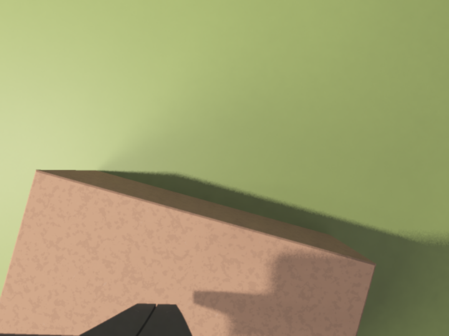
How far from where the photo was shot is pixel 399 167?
276 millimetres

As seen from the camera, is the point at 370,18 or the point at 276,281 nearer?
the point at 276,281

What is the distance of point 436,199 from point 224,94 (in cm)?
15.8

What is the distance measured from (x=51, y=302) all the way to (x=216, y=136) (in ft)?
0.464

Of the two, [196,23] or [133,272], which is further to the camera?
[196,23]

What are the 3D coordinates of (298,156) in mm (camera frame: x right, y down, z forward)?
(49, -8, 277)

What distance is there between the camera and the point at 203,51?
27.8 cm

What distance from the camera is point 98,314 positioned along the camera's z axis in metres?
0.189

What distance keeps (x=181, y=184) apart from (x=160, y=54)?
3.49 inches

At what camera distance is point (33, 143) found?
0.279 metres

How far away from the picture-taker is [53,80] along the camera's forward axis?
0.279 m

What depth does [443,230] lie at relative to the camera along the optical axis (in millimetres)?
275

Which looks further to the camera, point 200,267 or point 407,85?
point 407,85

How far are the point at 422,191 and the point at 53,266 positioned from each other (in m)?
0.228

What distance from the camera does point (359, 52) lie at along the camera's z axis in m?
0.277

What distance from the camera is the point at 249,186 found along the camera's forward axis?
0.908 ft

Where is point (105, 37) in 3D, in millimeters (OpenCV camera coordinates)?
(-80, -88, 279)
